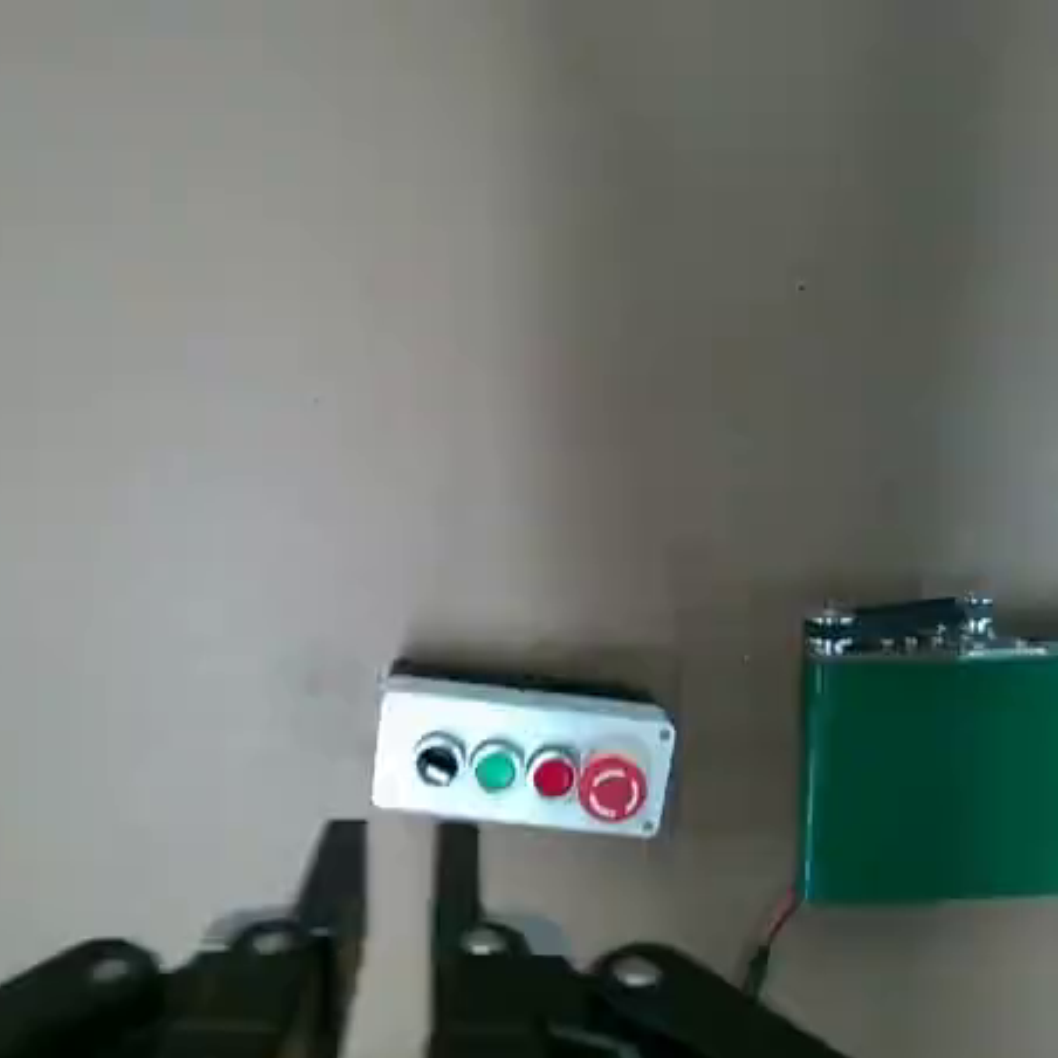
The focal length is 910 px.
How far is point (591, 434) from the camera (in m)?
0.56
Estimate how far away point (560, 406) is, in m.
0.55
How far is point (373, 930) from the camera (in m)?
0.62
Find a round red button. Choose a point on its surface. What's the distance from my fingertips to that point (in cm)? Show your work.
Where the fingertips would meet: pixel (405, 869), depth ≈ 15.6 cm
Round red button: pixel (614, 785), depth ≈ 50.5 cm
Forward = object depth − fingertip depth = 50.5 − 15.6 = 34.9 cm
Right of the fingertips ≈ 9.8 cm
Down from the fingertips ≈ 6.7 cm
Straight-line distance = √(forward² + right² + down²) = √(34.9² + 9.8² + 6.7²) = 36.9 cm
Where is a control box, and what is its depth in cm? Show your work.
Position in the image: (466, 750)
Opposite edges: (376, 740), (667, 773)
Size in pixels = √((667 − 376)² + (773 − 740)²) = 293 px
Actual size ≈ 16.9 cm
Distance = focal length × actual size ÷ size in pixels = 910 × 16.9 ÷ 293 = 52.5 cm
